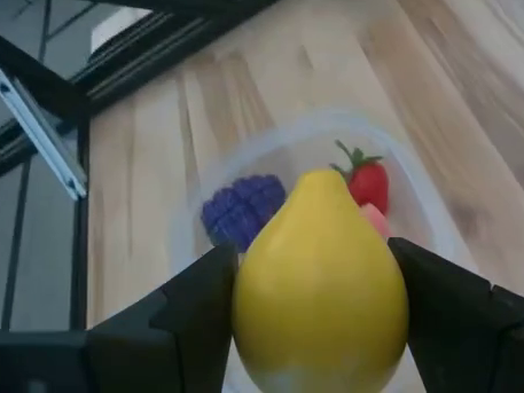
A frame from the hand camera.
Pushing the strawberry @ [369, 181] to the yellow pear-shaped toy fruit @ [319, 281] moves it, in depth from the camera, closer
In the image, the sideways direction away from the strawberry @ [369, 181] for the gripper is left.
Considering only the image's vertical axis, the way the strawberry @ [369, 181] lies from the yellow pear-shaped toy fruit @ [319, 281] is up.
